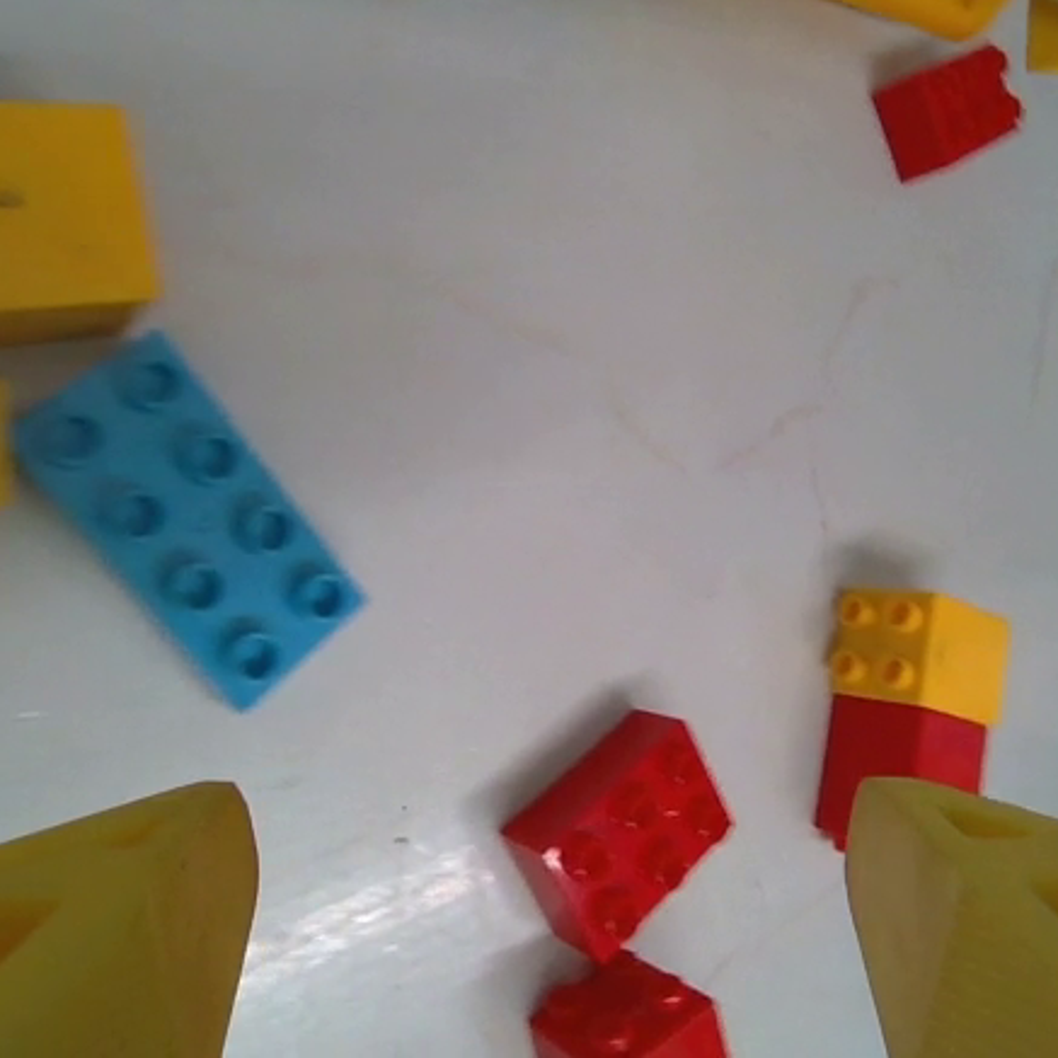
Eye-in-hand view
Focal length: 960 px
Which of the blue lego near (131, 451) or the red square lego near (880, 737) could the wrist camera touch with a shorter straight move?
The blue lego
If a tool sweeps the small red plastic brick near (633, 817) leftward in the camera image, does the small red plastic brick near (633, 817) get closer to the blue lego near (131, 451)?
Yes
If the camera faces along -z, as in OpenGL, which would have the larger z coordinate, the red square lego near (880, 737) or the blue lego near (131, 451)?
The blue lego
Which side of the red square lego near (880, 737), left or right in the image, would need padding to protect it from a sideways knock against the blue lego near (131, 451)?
Left
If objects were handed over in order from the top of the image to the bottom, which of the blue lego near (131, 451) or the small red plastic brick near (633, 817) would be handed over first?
The blue lego
